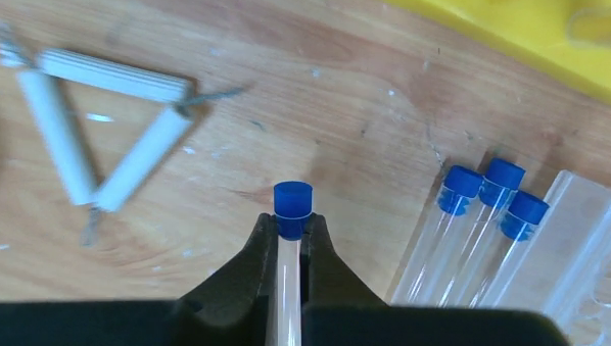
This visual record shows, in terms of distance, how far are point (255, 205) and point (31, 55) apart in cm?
10.5

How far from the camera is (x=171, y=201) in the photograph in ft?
0.60

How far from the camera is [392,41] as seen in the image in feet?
0.52

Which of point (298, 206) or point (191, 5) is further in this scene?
point (191, 5)

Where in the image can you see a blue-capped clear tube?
[291, 200]

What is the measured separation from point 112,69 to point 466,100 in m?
0.13

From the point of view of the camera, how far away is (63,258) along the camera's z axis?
19.6 centimetres

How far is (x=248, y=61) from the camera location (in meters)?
0.17

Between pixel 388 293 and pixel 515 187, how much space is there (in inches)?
2.68

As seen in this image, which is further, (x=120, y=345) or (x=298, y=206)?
(x=298, y=206)

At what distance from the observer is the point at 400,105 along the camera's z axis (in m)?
0.17

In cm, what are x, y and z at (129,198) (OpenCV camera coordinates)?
(-7.3, 1.1, 18.5)

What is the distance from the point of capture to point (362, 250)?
0.600ft

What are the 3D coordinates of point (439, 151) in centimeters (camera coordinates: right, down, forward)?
(5.2, -0.8, 16.9)

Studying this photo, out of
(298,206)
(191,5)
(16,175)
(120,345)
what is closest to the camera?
(120,345)

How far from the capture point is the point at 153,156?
0.17 meters

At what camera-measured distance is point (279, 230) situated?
0.419ft

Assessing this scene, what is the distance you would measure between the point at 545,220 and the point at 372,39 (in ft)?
0.32
